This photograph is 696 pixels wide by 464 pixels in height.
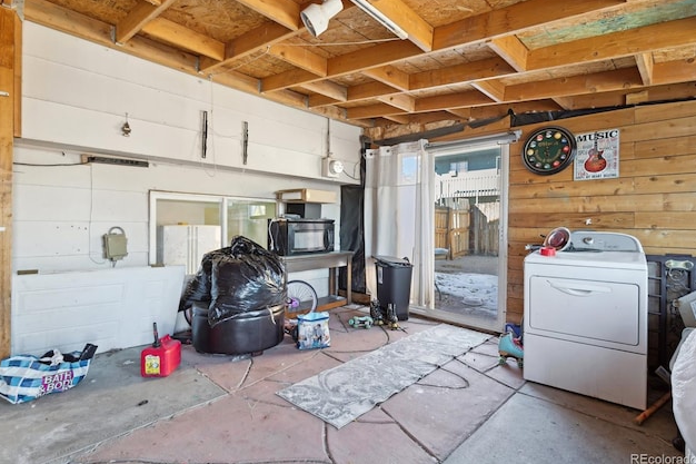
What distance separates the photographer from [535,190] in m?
3.43

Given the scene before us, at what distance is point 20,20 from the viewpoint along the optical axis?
235cm

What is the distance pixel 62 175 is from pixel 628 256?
4.29 metres

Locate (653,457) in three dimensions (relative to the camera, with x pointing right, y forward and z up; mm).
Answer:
(1506, 1755, -1114)

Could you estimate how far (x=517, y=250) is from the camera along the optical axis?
11.6 feet

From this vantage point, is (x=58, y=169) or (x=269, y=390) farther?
(x=58, y=169)

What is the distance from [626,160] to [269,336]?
3.33 meters

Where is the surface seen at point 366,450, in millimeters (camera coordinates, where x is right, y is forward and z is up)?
(92, 1773, -1090)

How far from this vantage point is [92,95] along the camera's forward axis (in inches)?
105

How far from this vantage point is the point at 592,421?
2.08 m

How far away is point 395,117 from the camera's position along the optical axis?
4273mm

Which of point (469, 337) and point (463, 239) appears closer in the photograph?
point (469, 337)

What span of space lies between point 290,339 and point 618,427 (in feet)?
8.16

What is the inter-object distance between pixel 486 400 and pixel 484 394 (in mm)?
74

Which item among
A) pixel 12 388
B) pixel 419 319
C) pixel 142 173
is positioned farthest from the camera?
pixel 419 319

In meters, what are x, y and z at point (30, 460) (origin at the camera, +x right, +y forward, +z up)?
(-1.46, 1.63, -1.05)

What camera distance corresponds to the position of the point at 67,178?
2830 mm

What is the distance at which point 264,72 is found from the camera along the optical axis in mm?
3356

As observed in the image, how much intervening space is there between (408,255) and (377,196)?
872mm

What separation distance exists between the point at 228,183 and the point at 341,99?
4.91 feet

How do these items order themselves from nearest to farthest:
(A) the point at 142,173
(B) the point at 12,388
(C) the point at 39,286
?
(B) the point at 12,388 → (C) the point at 39,286 → (A) the point at 142,173

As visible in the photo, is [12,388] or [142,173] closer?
[12,388]

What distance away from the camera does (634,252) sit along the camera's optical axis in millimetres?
2679
